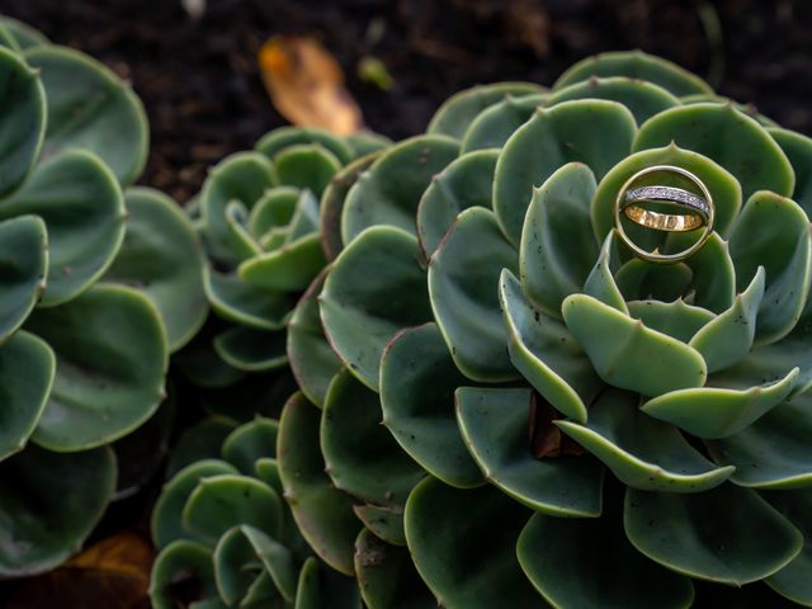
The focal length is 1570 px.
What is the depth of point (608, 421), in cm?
31.3
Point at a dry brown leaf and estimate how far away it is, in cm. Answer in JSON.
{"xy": [307, 85], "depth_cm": 52.9}
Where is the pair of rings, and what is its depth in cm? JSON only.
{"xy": [665, 208], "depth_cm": 33.2}
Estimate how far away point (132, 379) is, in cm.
37.8
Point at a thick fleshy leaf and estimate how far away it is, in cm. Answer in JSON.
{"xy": [315, 487], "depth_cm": 34.9}
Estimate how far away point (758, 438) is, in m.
0.320
